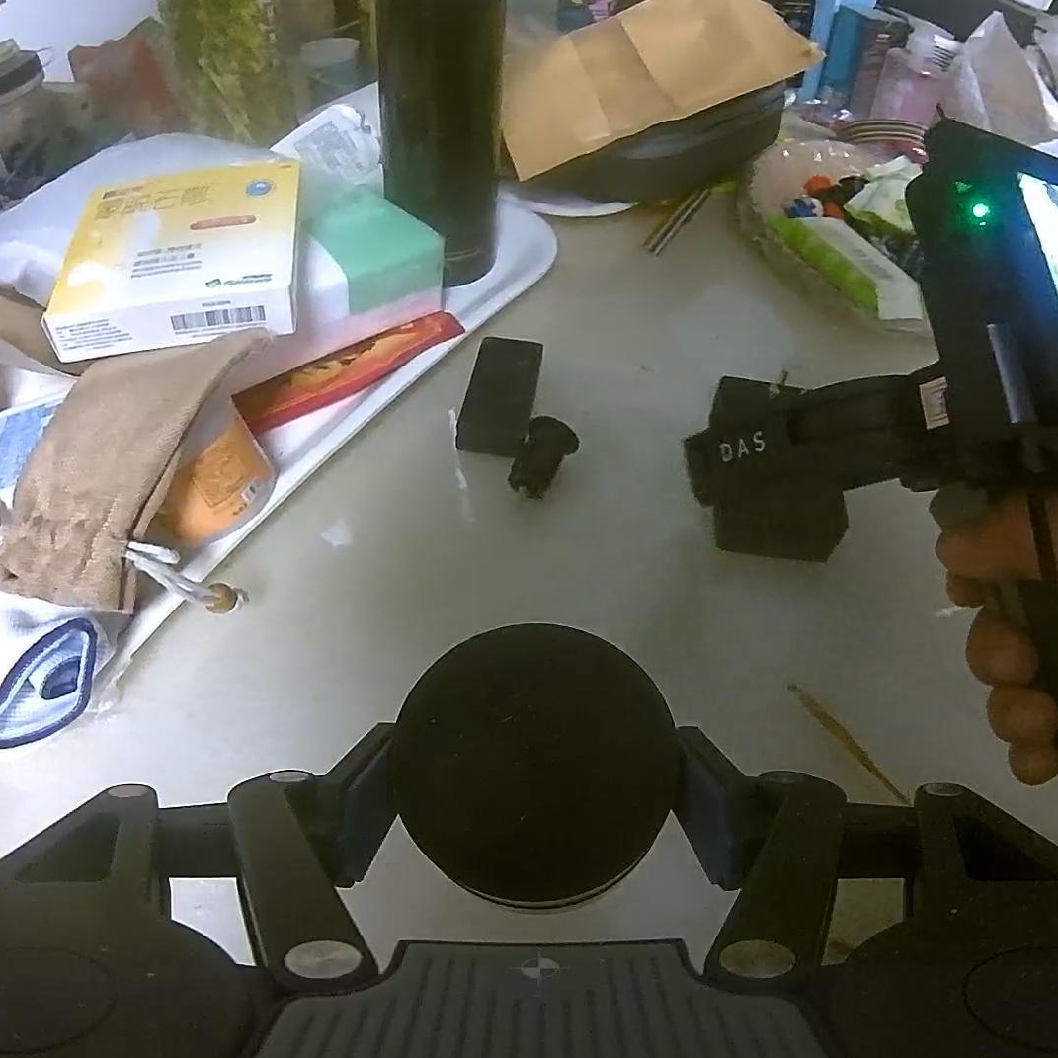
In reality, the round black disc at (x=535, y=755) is 5.4 cm wide.
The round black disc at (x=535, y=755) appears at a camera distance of 13.2 cm.
